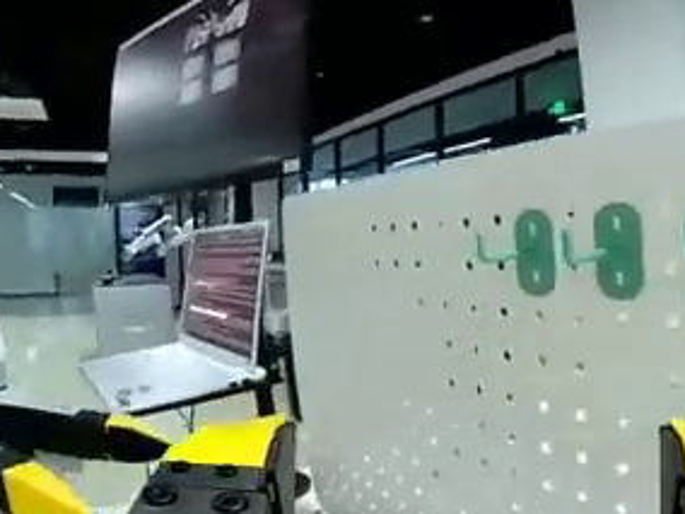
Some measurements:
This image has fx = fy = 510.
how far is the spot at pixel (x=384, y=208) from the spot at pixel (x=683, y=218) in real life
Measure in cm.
approximately 22.4 centimetres
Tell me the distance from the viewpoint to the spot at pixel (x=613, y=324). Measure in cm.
approximately 20.9 centimetres
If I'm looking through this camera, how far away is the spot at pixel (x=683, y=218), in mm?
approximately 173 millimetres
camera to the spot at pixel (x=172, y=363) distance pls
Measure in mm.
approximately 913 millimetres
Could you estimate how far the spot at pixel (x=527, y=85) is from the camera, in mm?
approximately 3676 millimetres
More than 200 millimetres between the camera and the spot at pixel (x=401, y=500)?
yes
